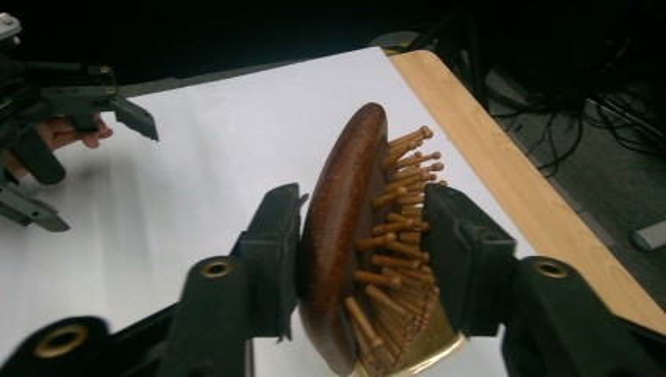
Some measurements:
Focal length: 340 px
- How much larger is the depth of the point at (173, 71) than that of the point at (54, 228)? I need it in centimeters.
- 101.0 cm
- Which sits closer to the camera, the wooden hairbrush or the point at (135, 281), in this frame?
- The wooden hairbrush
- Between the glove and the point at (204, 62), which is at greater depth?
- The camera can't see the glove from here.
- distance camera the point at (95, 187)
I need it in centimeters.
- 36.1 cm
